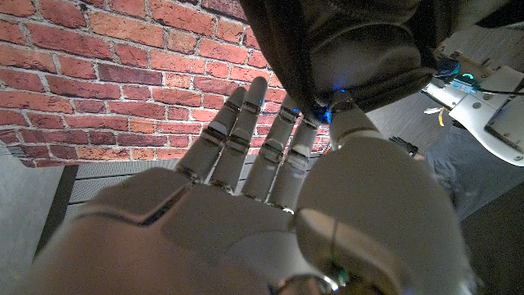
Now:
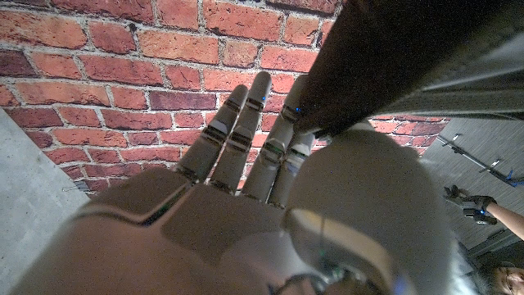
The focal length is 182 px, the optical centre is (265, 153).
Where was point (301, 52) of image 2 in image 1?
[231, 47]
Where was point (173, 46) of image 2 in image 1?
[122, 28]
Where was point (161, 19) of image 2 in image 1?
[111, 5]
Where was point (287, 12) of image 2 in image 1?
[218, 16]
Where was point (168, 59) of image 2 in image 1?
[117, 38]
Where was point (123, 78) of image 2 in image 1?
[71, 49]
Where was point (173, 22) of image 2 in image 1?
[123, 9]
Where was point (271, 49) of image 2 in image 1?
[207, 42]
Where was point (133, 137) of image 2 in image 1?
[80, 104]
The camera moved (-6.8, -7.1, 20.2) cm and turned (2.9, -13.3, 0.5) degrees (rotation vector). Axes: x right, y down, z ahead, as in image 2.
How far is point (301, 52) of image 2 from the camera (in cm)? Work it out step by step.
Same point in image 1: (231, 47)
Lens distortion: small, but non-square pixels can throw off triangulation
Depth ≈ 50.6 cm
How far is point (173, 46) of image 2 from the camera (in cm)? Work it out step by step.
Same point in image 1: (122, 28)
Lens distortion: small, but non-square pixels can throw off triangulation
Depth ≈ 44.8 cm
